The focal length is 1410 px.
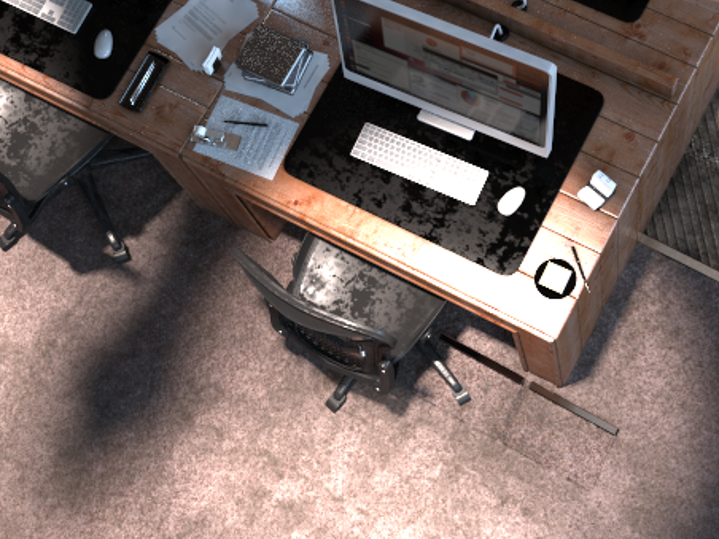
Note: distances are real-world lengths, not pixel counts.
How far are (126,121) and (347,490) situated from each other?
1479 millimetres

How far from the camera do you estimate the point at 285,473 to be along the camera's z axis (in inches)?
199

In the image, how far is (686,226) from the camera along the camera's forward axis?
506 centimetres

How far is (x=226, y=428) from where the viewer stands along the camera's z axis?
5136 mm

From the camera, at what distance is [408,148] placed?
4.50 metres

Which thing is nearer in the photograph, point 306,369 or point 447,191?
point 447,191

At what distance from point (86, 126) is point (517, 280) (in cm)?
169

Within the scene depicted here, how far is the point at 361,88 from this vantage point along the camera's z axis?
4.60 meters

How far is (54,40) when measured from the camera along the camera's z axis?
4.84m

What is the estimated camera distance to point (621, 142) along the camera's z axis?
14.5ft

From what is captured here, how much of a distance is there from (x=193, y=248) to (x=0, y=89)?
0.89m

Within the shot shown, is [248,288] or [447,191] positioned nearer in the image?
[447,191]

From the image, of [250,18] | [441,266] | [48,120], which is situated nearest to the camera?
[441,266]

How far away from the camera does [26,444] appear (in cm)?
525

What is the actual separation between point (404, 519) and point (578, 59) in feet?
5.55

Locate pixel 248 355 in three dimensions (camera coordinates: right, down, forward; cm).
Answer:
(-40, 31, 519)

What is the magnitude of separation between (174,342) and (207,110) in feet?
3.25

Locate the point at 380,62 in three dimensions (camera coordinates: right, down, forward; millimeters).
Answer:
(66, -638, 4336)

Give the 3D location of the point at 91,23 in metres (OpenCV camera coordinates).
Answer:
(-0.90, -0.84, 4.84)

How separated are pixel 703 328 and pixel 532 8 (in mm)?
1300

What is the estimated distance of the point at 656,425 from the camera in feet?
16.0

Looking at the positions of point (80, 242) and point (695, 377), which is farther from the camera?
point (80, 242)

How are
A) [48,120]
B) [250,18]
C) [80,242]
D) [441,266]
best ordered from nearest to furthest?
[441,266] < [250,18] < [48,120] < [80,242]
